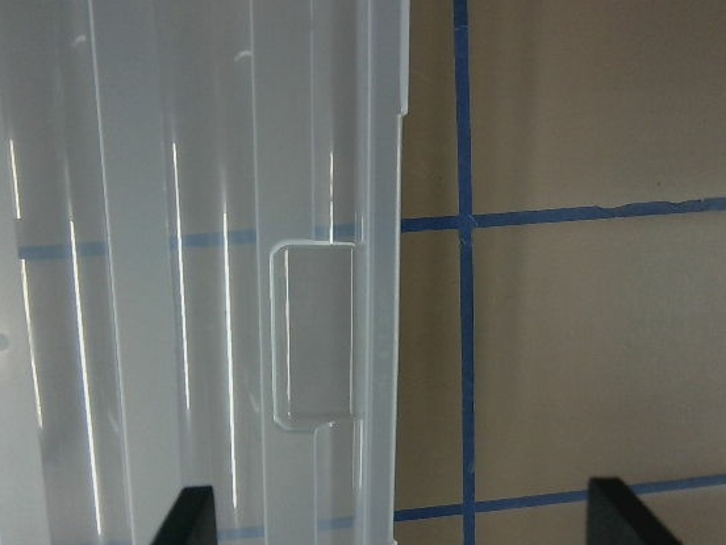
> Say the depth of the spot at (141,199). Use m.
0.426 meters.
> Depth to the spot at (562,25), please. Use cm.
43.4 centimeters.
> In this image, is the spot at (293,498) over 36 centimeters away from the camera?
Yes.
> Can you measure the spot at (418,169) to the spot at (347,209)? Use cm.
5.9 centimeters.
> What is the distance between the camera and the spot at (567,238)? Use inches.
18.4 inches.
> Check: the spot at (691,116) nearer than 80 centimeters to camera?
Yes.
